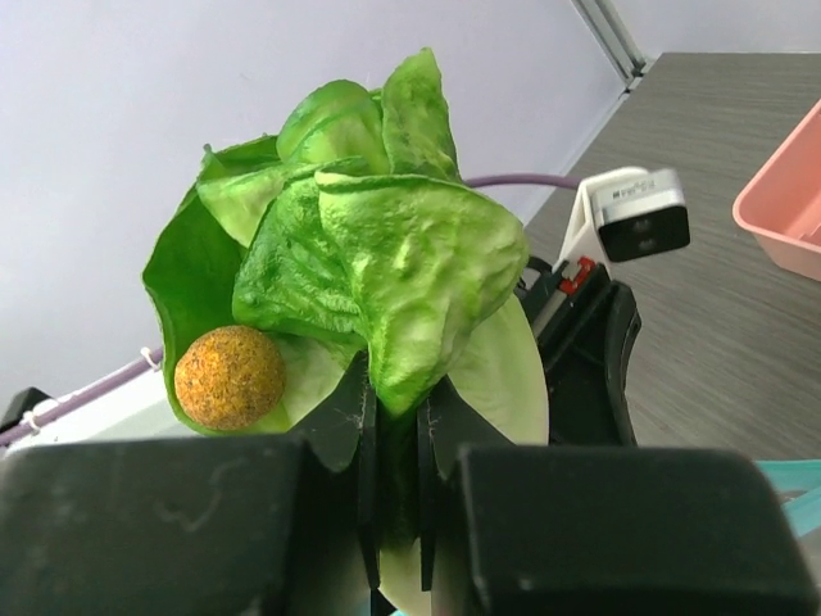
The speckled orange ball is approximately 2.6 cm in width.
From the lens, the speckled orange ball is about 12.3 cm away.
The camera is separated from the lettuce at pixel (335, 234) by 10.0 cm.
